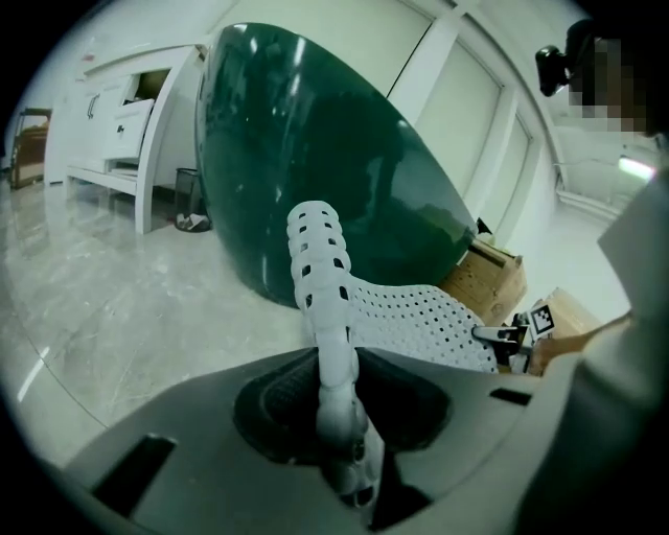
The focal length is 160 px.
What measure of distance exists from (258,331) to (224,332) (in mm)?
90

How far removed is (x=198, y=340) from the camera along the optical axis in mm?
274

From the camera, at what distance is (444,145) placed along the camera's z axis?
941 mm

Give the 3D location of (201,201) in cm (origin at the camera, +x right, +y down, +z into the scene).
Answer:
(-91.0, -45.5, 82.7)

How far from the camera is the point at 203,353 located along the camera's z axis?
257 millimetres

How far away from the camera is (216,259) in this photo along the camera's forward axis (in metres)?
0.56

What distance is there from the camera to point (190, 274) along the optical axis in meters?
0.42

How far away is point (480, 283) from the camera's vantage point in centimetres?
91.3

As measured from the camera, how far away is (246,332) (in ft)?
1.19

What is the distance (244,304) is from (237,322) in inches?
2.91

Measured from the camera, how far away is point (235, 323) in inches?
14.52

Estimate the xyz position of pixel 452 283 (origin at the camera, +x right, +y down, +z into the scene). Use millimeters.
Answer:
(944, 126, 1115)

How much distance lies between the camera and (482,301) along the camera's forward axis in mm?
872

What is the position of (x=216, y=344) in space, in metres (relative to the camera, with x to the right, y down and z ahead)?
(-0.275, 0.176, 0.293)
